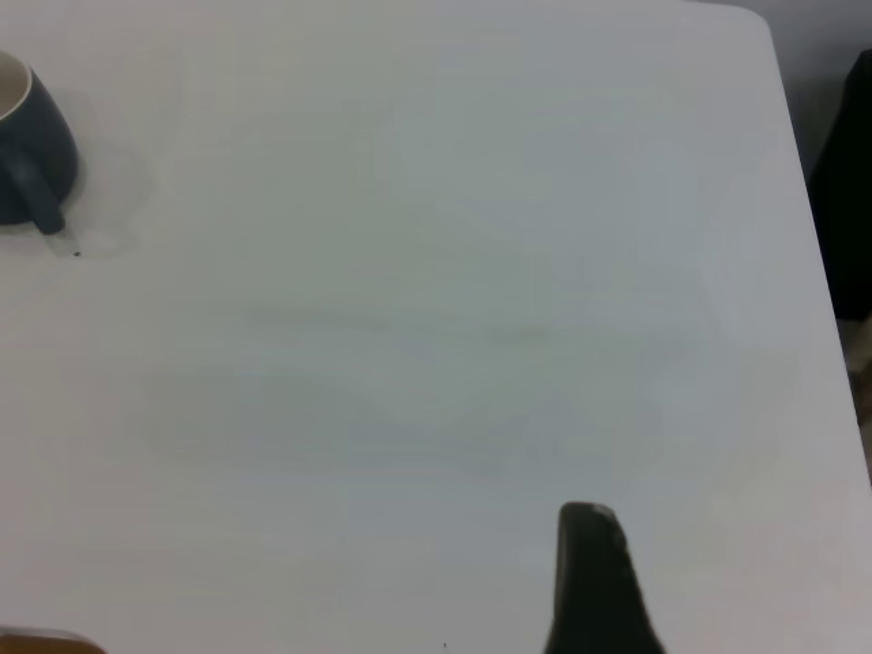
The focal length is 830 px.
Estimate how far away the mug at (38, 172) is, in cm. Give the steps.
Real size ≈ 9.3 cm
Edges: (38, 79), (38, 228)
Size in pixels = 228 - 79 = 149 px
Depth = focal length * real size / size in pixels = 830 * 9.3 / 149 = 51.8 cm
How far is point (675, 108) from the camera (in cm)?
65.1
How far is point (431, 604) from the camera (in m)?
0.446
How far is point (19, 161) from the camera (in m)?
0.509
